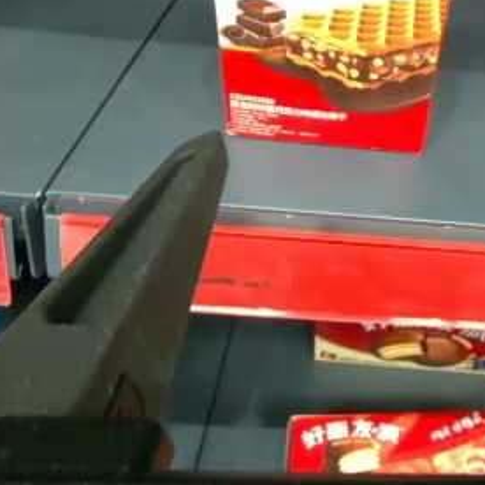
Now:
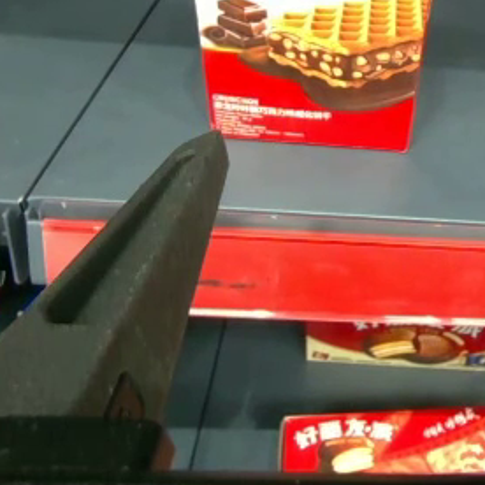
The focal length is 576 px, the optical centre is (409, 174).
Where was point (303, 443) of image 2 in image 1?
[309, 443]
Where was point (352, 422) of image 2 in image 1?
[359, 423]
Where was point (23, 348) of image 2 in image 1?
on the gripper
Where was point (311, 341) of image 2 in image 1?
[320, 341]
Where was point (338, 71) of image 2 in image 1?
[355, 72]
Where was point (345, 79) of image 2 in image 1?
[361, 81]
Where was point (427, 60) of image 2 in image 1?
[444, 63]
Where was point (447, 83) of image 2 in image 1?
[463, 86]
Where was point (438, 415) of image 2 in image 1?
[445, 418]
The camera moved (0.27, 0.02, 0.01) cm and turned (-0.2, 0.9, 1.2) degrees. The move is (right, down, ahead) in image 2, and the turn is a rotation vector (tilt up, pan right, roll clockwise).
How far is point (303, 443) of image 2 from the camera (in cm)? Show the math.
In image 1: (309, 443)
Lens distortion: small
Corrected for the turn = (309, 443) rotated by (0.2, -0.9, -1.2) degrees = (305, 443)
Shift in x = 305 − 303 = 2 px, too small to triangulate
Depth by eye ≈ 51.7 cm
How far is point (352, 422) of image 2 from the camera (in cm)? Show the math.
In image 1: (359, 423)
Lens distortion: small
Corrected for the turn = (359, 423) rotated by (0.2, -0.9, -1.2) degrees = (355, 422)
Shift in x = 355 − 352 = 3 px, too small to triangulate
Depth by eye ≈ 53.6 cm
